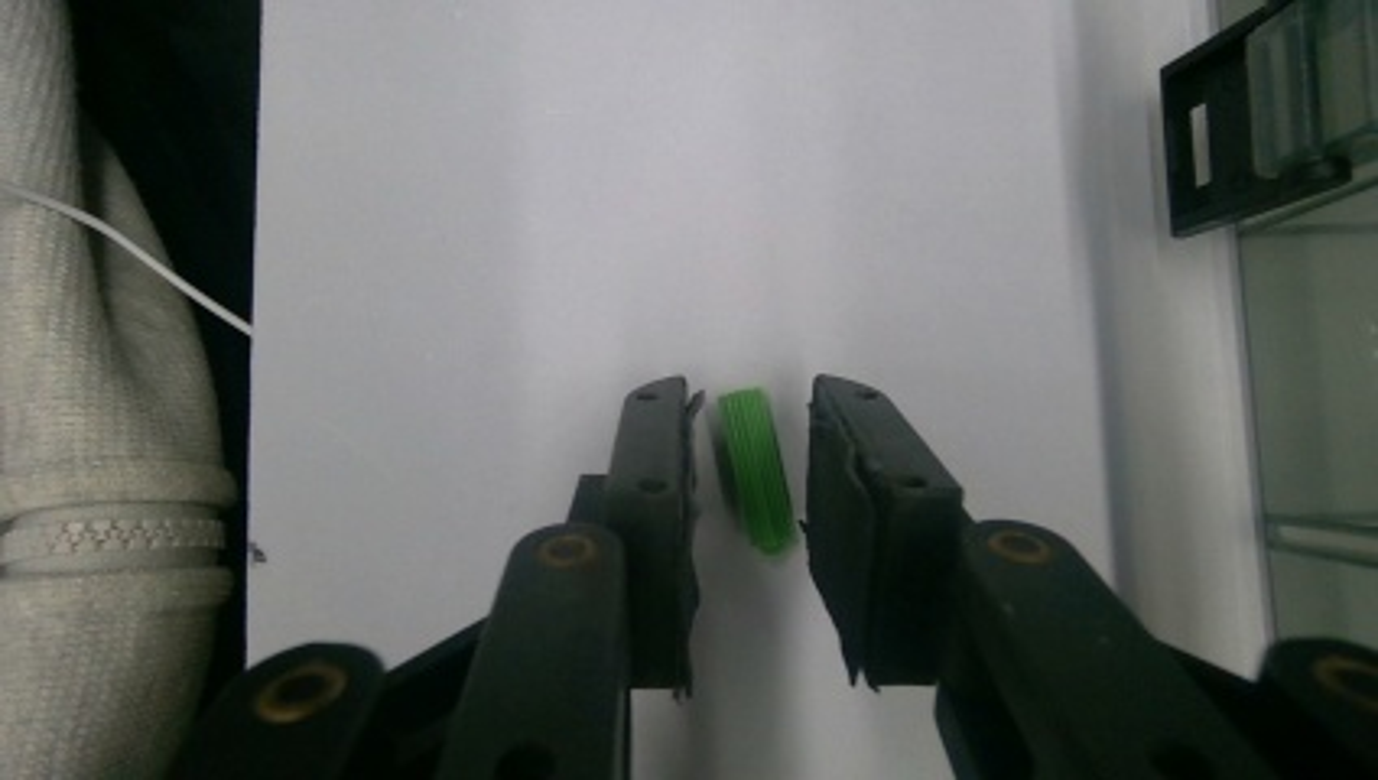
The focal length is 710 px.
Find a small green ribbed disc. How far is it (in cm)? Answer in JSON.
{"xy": [755, 472], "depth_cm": 10.7}
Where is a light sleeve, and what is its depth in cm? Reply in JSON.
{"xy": [102, 404], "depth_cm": 13.9}
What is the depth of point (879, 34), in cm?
11.7
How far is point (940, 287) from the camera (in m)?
0.115
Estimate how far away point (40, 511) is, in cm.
13.3
